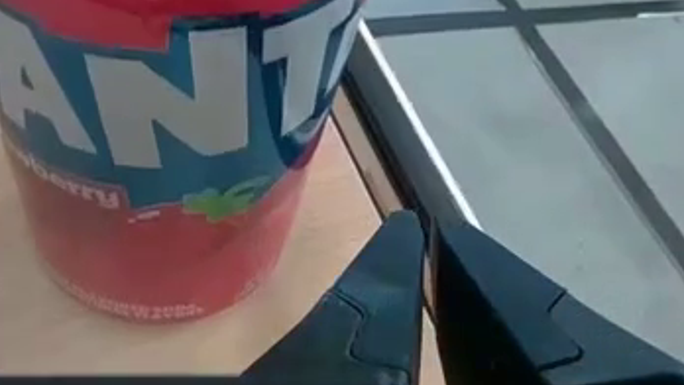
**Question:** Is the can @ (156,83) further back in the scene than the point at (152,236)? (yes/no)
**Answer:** no

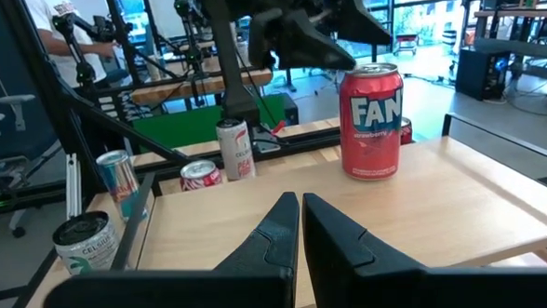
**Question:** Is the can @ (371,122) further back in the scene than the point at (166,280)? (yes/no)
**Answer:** yes

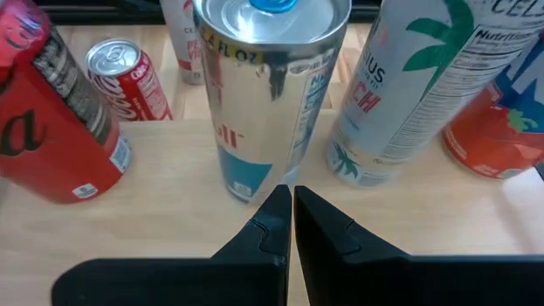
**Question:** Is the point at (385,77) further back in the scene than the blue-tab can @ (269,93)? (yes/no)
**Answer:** yes

